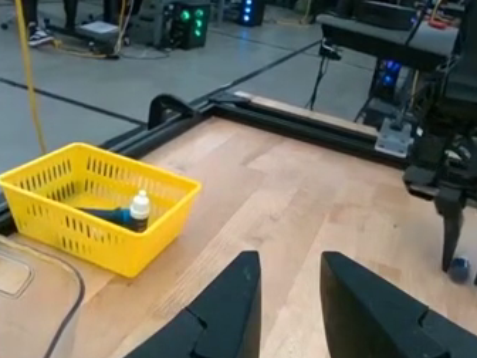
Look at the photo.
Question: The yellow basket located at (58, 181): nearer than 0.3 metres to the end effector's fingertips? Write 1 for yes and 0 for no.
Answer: 0

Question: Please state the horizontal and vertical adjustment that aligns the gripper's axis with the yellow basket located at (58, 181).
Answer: left 0.202 metres, down 0.098 metres

